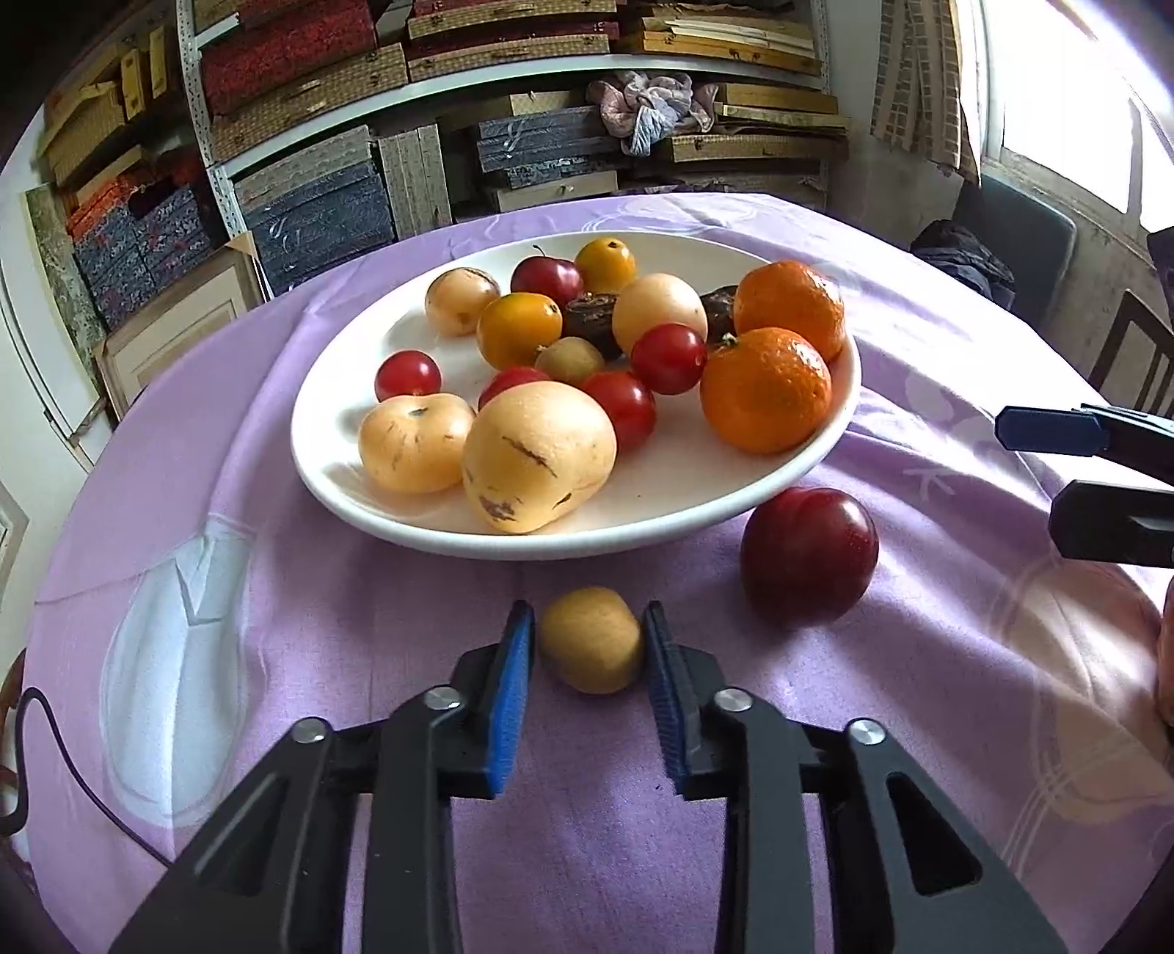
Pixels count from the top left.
Would you mind estimating how wide the small tan fruit is? A rough figure will do.
24 mm

What distance separates the white oval plate from the camera? A rough figure will do.
121 mm

Give me the range from the camera to the dark red plum. A rough figure will do.
103 mm

